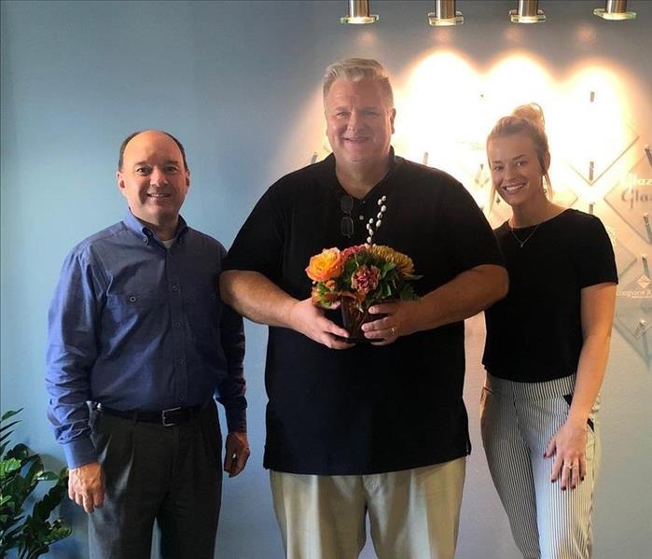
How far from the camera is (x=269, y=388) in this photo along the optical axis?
1.60 meters

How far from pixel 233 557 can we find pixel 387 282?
5.73 ft

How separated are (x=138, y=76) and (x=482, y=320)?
1.62 m

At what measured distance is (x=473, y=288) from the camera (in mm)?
1452

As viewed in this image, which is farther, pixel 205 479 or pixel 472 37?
pixel 472 37

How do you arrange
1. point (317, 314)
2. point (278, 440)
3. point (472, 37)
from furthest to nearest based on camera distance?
point (472, 37), point (278, 440), point (317, 314)

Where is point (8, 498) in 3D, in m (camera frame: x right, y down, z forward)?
(-1.09, 0.75, 2.11)

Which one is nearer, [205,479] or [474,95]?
[205,479]

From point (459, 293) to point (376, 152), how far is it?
1.31ft

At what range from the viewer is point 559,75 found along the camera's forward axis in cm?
230

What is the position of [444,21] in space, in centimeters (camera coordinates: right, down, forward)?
(42, -91, 217)

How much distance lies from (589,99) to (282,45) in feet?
3.87

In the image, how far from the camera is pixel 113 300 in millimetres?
1588

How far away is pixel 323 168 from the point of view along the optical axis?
1.60m

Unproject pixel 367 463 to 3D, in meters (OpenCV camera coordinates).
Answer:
(0.10, 0.44, 1.48)

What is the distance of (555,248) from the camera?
1651 millimetres

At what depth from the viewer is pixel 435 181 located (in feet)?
5.11

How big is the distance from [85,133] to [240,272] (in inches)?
46.3

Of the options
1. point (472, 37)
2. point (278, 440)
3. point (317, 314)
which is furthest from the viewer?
point (472, 37)

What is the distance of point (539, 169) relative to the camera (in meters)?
1.70

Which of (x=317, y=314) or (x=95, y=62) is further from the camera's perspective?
(x=95, y=62)

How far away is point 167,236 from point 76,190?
2.90 feet

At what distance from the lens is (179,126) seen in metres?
2.36
